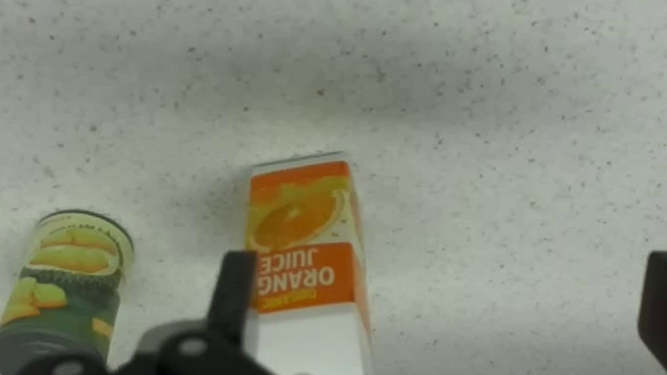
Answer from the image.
1. Check which of point [408, 163] and point [30, 12] is farther from the camera.
point [408, 163]
2. how far is it point [55, 167] to point [30, 12]
(in metres) No need to be exact. Just the number.
0.07
3. Distance from camera to point [206, 76]: does it exceed 0.5 m?
no
4. So which is further, point [55, 167] or point [291, 7]?
point [55, 167]
5. How far is point [471, 331] from where the picture was taken, in metres? No need to be exact. Just the number.
0.36
6. Say whether point [342, 340] is located less than 0.34 m from the camera that shot this.
yes
7. I want to know how far point [471, 331] is from point [408, 163]. (in metres) No need to be exact. Just the number.
0.12
